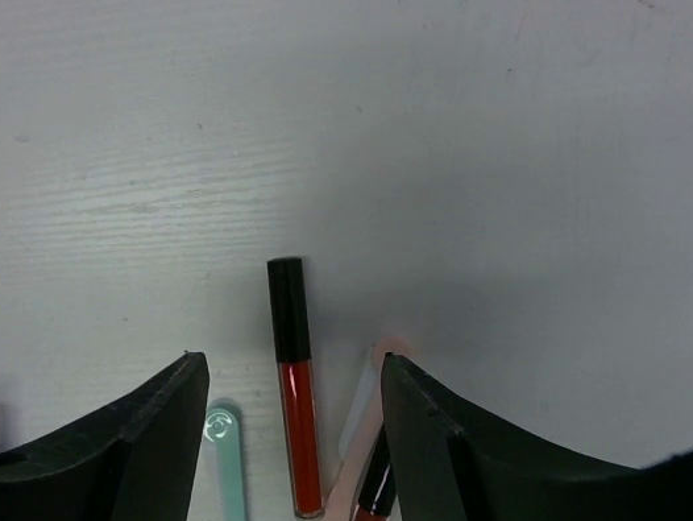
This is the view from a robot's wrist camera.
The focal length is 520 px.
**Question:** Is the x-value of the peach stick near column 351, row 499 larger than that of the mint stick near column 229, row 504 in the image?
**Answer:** yes

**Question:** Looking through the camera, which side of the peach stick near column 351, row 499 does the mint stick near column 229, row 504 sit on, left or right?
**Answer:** left

